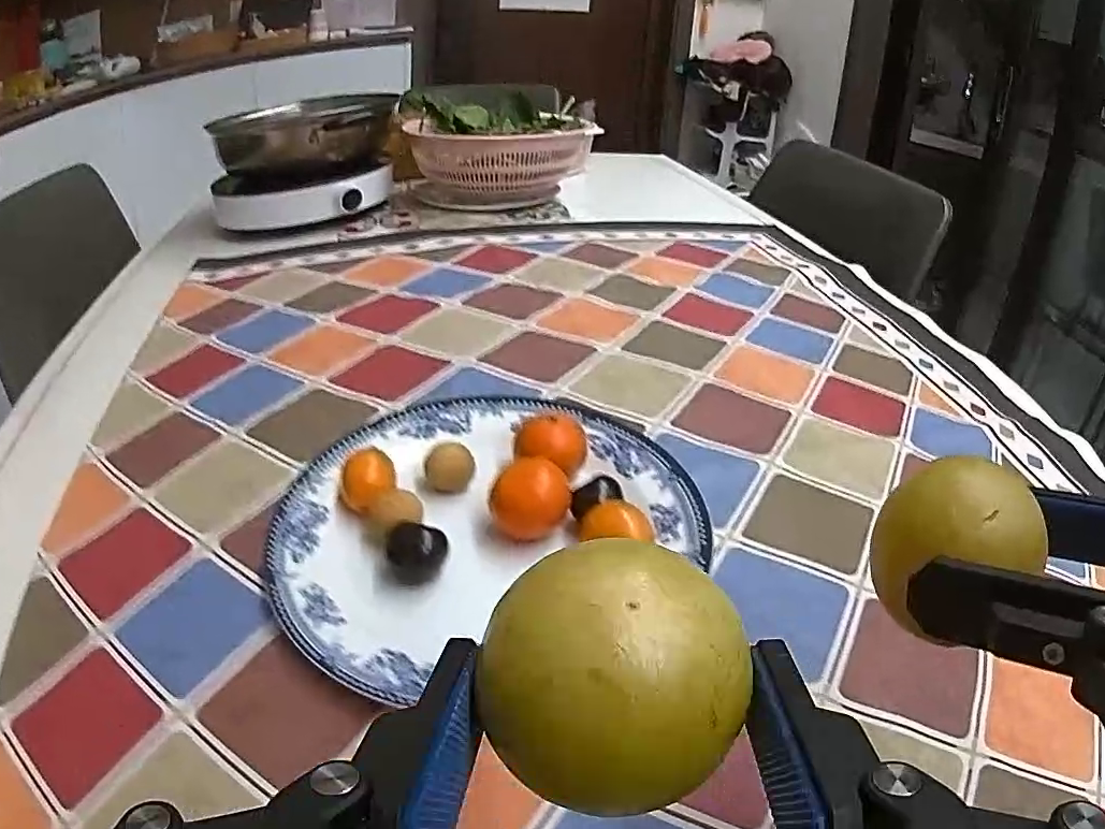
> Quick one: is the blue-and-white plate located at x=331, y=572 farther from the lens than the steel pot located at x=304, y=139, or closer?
closer
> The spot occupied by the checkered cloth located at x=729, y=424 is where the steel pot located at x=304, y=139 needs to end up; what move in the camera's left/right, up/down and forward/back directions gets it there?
434 millimeters to the right; 362 millimeters down; 201 millimeters back
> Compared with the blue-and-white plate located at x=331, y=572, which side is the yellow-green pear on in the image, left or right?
right
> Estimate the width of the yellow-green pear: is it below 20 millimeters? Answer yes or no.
no
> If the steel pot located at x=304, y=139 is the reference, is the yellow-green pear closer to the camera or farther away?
closer
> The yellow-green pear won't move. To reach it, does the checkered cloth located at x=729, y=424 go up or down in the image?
down
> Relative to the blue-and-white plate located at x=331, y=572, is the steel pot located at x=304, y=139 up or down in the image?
up
